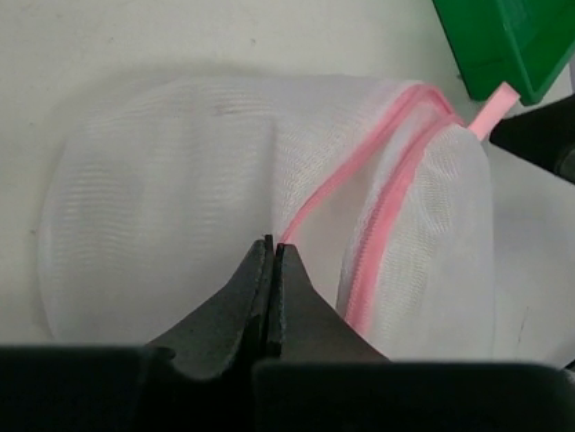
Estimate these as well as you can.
Can you tell how far the spot at x=221, y=297 is from the camera (cm)? Roughly is fine.
10 cm
What's the distance to the spot at x=44, y=105 from the camera position (cm)? Roughly is fine.
25 cm
What depth would a depth sensor at the camera report for the spot at x=61, y=354 (cm)? Roughly is fine.
3 cm
Between the spot at x=87, y=86 and the spot at x=330, y=344, what's closest to the camera?
the spot at x=330, y=344
between the spot at x=65, y=98 and the spot at x=521, y=293 which is further from camera
the spot at x=521, y=293
Now find how far the spot at x=87, y=86 is from the spot at x=521, y=293. Answer in cm. Roughly is fine.
47 cm
how far away is the spot at x=330, y=344 from the spot at x=61, y=354
Answer in cm. Roughly is fine.
5 cm
